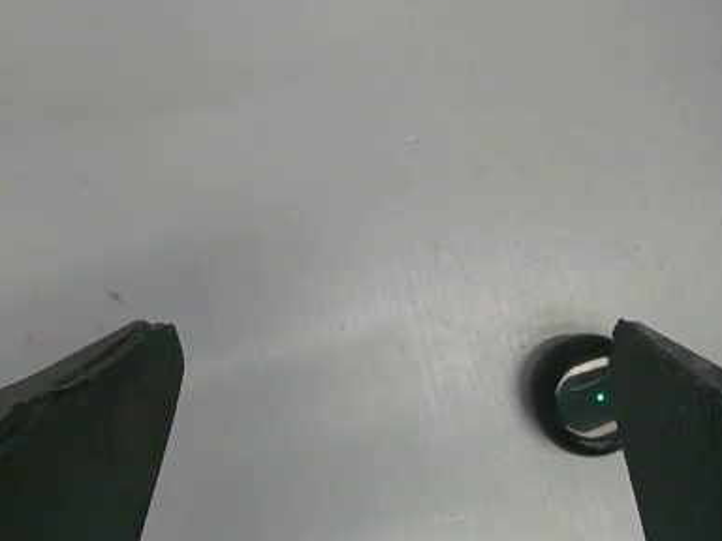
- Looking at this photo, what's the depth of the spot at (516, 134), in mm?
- The spot at (516, 134) has a depth from the camera of 315 mm.
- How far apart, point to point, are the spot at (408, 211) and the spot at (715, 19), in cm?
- Straight-line distance, the spot at (408, 211) to the spot at (715, 19): 17.3 cm.
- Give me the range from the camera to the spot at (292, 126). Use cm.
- The estimated depth of the spot at (292, 126) from the camera is 30.5 cm.
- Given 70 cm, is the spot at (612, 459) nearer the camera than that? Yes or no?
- Yes.
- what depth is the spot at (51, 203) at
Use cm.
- The z-distance from the camera to the spot at (51, 203) is 29.3 cm.
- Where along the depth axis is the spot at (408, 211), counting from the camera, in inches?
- In this image, the depth of the spot at (408, 211) is roughly 12.1 in.
